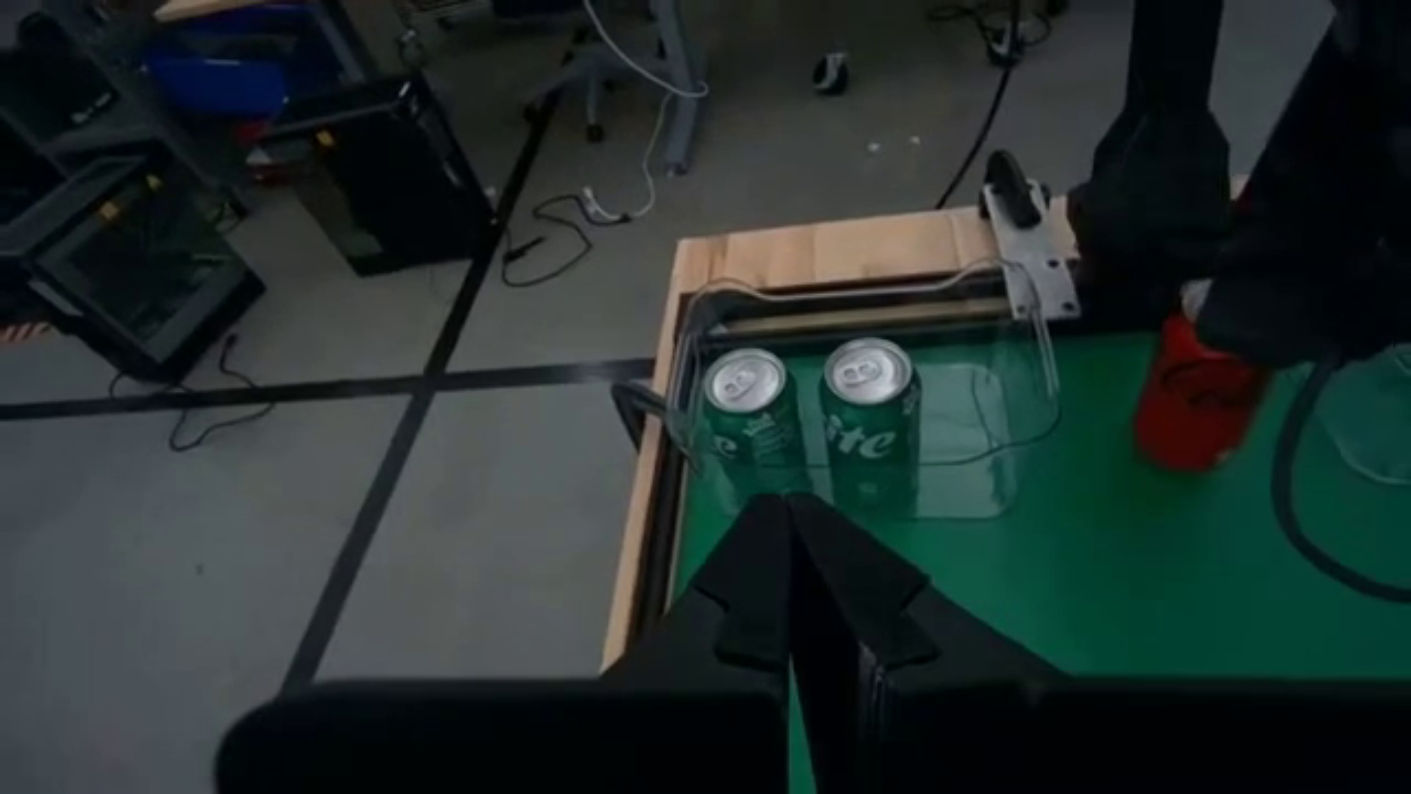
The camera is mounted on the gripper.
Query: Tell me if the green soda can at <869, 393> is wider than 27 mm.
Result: yes
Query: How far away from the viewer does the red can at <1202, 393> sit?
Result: 445 mm
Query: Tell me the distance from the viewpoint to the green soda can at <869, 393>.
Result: 445 mm
